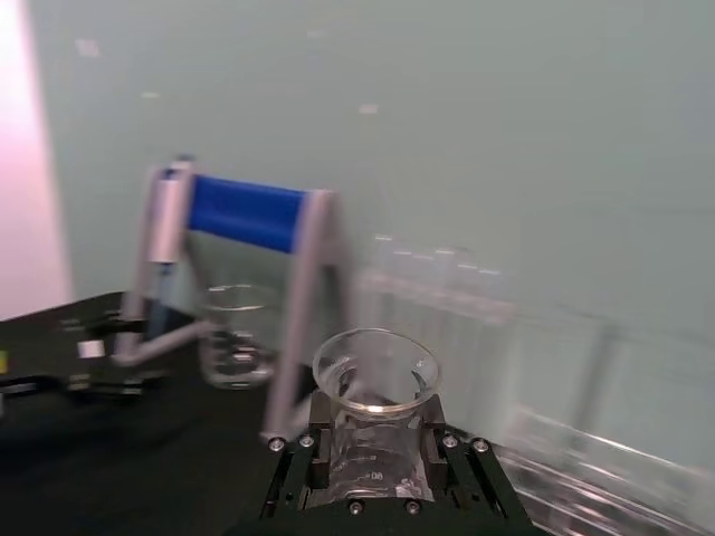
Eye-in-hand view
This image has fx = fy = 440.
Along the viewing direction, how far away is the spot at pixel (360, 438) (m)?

around 0.15 m

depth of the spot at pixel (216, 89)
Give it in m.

around 0.62 m

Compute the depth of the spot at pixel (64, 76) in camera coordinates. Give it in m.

around 0.84 m

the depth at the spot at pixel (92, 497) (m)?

around 0.40 m

